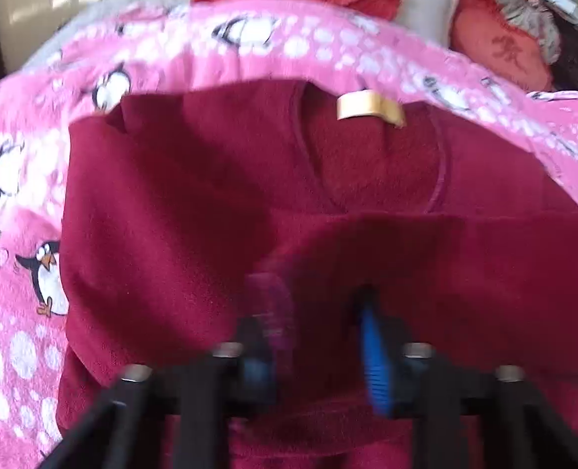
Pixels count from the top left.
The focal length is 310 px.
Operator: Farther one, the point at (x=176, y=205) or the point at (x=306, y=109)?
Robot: the point at (x=306, y=109)
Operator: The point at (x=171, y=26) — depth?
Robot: 23.9 centimetres
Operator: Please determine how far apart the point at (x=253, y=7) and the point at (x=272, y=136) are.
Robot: 16.5 centimetres
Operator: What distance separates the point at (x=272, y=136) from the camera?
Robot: 17.1 centimetres
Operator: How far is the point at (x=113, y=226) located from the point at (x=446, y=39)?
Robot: 80.5 centimetres
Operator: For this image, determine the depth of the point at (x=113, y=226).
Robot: 12.1 centimetres
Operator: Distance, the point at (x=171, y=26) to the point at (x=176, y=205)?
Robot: 23.2 centimetres
